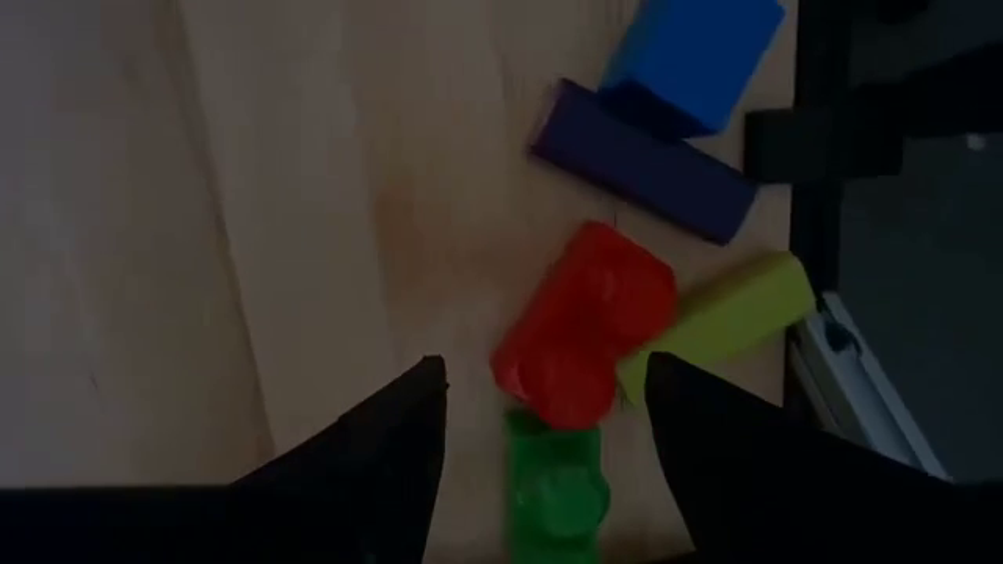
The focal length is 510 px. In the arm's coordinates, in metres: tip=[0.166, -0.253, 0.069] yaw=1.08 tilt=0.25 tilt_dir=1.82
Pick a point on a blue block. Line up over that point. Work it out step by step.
Blue block: at (695, 44)
Where the gripper would land: (497, 303)
Error right in the image: about 0.050 m
Error up in the image: about 0.078 m
Image right, in the arm's axes = (cos(yaw), sin(yaw)) = (cos(1.08), sin(1.08)) = (0.471, 0.882)
Image up, in the arm's axes = (-sin(yaw), cos(yaw)) = (-0.882, 0.471)
Move = error right * image right + error up * image up = 0.050 * (0.471, 0.882) + 0.078 * (-0.882, 0.471) = (-0.045, 0.081) m
Goal = tip + move = (0.166, -0.253) + (-0.045, 0.081) = (0.121, -0.172) m
Length of the move = sqrt((-0.045)^2 + 0.081^2) = 0.093 m
Lined up before moving (within 0.02 m)? 0.093 >= 0.02, so no
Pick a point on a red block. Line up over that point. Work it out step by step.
Red block: at (601, 310)
Where the gripper would land: (497, 303)
Error right in the image: about 0.026 m
Error up in the image: about 0.004 m
Image right, in the arm's axes = (cos(yaw), sin(yaw)) = (cos(1.08), sin(1.08)) = (0.471, 0.882)
Image up, in the arm's axes = (-sin(yaw), cos(yaw)) = (-0.882, 0.471)
Move = error right * image right + error up * image up = 0.026 * (0.471, 0.882) + 0.004 * (-0.882, 0.471) = (0.009, 0.025) m
Goal = tip + move = (0.166, -0.253) + (0.009, 0.025) = (0.175, -0.228) m
Length of the move = sqrt(0.009^2 + 0.025^2) = 0.027 m
Lined up before moving (within 0.02 m)? 0.027 >= 0.02, so no
